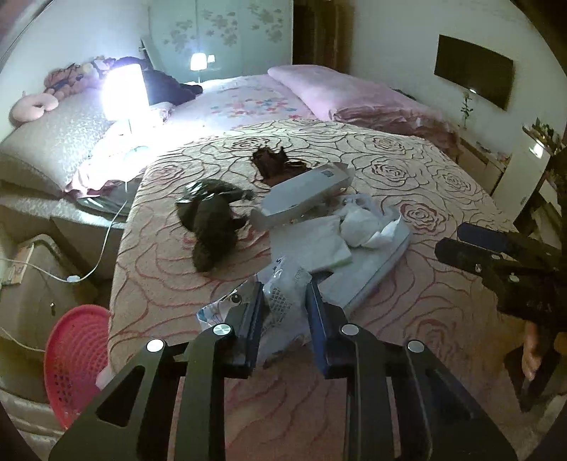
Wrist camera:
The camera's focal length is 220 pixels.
Operator: The black bag at (213, 227) is how far from the camera? Round it. Write numbers in words.
Robot: six inches
Operator: The crumpled printed plastic bag at (284, 294) is how far from the camera? Round it. Write numbers in words.
Robot: four inches
Operator: The flat grey package is how far from the camera? Round it. Write numbers in words.
Robot: six inches
Operator: The folded pink quilt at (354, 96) is how far from the camera? Round it. Write numbers in words.
Robot: twenty-nine inches
Operator: The brown wrapper is how far from the camera? Round it. Write numbers in words.
Robot: nine inches
Operator: The rose-patterned bedspread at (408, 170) is how far from the camera? Round it. Write numbers in words.
Robot: twelve inches
Operator: Determine whether the long white box is wider than 2.3 inches.
Robot: no
Operator: Which object lies further away from the lens, the lit lamp or the long white box?
Robot: the lit lamp
